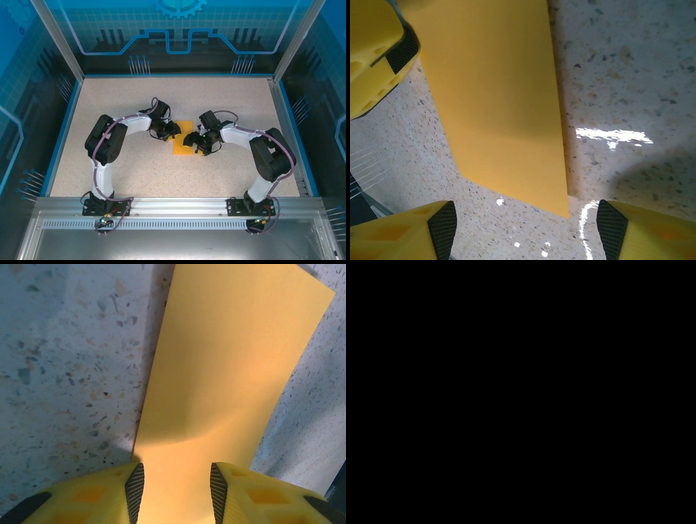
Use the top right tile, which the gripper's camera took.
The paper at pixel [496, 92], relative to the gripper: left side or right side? left
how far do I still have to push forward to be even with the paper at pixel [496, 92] 36 mm
